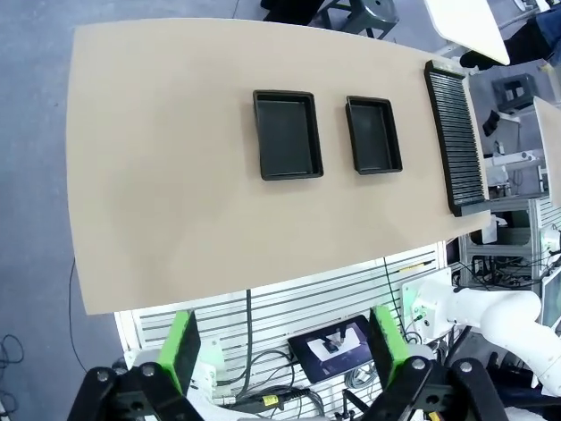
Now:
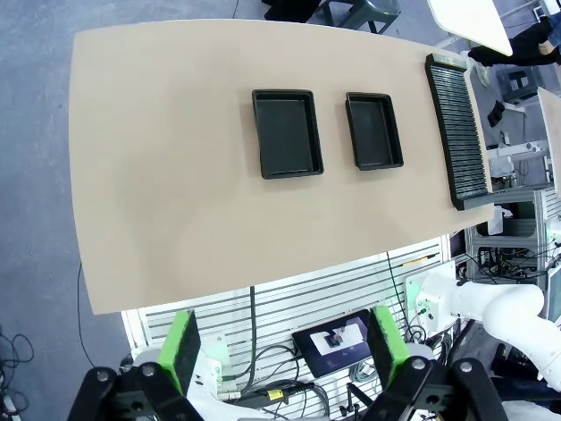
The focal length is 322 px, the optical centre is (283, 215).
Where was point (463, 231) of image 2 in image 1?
[457, 240]
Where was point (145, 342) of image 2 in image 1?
[138, 345]
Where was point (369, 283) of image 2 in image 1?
[365, 289]
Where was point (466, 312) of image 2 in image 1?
[463, 318]
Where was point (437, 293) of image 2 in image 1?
[433, 300]
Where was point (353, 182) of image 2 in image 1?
[352, 186]
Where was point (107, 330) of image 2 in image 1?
[99, 332]
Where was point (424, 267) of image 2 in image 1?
[420, 274]
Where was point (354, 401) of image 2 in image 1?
[349, 408]
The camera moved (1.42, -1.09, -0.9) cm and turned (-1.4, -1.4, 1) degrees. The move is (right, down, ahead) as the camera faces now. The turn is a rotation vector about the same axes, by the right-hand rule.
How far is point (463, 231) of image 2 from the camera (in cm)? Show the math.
In image 1: (457, 240)
Lens distortion: too large to triangulate
Depth: about 206.4 cm
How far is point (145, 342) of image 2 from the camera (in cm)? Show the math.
In image 1: (138, 345)
Lens distortion: too large to triangulate
Depth: about 69.3 cm
